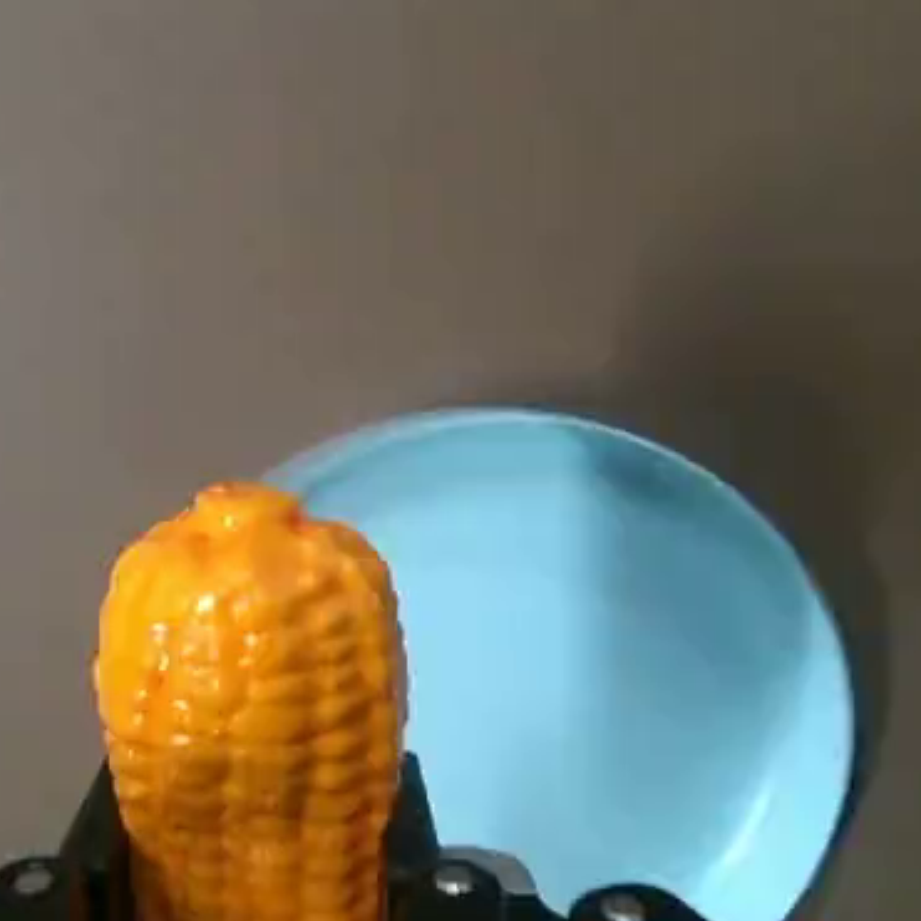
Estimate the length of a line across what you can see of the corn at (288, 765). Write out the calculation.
Real size ≈ 3.6 cm
Opposite edges: (112, 765), (398, 765)
Apparent size = 398 - 112 = 286 px
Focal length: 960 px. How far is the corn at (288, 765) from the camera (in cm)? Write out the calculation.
Depth = focal length * real size / apparent size = 960 * 3.6 / 286 = 12.1 cm
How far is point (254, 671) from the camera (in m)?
0.114
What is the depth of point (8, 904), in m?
0.103
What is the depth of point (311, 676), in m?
0.116
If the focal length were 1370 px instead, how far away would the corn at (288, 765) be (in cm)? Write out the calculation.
Depth = focal length * real size / apparent size = 1370 * 3.6 / 286 = 17.2 cm
